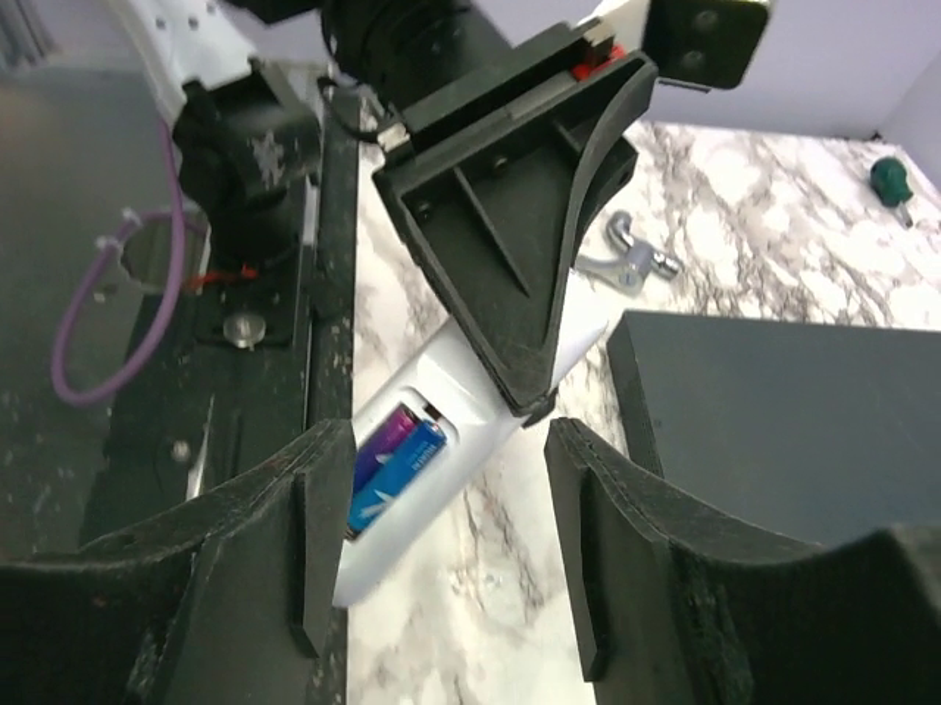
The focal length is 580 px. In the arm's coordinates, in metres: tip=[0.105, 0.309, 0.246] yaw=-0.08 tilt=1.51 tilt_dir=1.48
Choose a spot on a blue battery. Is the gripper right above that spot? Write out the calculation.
Blue battery: at (422, 444)
Where the gripper would land: (428, 511)
Offset right in the image ≈ -0.004 m
Offset up in the image ≈ 0.017 m
Image right, in the arm's axes = (cos(yaw), sin(yaw)) = (cos(-0.08), sin(-0.08)) = (0.997, -0.080)
Image up, in the arm's axes = (-sin(yaw), cos(yaw)) = (0.080, 0.997)
Move = offset right * image right + offset up * image up = -0.004 * (0.997, -0.080) + 0.017 * (0.080, 0.997) = (-0.003, 0.017) m
New position = tip + move = (0.105, 0.309) + (-0.003, 0.017) = (0.102, 0.326) m
Length of the move = sqrt((-0.003)^2 + 0.017^2) = 0.017 m
Lined up (within 0.02 m)? 0.017 < 0.02, so yes
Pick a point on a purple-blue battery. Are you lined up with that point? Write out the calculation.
Purple-blue battery: at (400, 425)
Where the gripper would land: (428, 511)
Offset right in the image ≈ -0.012 m
Offset up in the image ≈ 0.024 m
Image right, in the arm's axes = (cos(yaw), sin(yaw)) = (cos(-0.08), sin(-0.08)) = (0.997, -0.080)
Image up, in the arm's axes = (-sin(yaw), cos(yaw)) = (0.080, 0.997)
Move = offset right * image right + offset up * image up = -0.012 * (0.997, -0.080) + 0.024 * (0.080, 0.997) = (-0.010, 0.025) m
New position = tip + move = (0.105, 0.309) + (-0.010, 0.025) = (0.095, 0.334) m
Length of the move = sqrt((-0.010)^2 + 0.025^2) = 0.027 m
Lined up (within 0.02 m)? 0.027 >= 0.02, so no
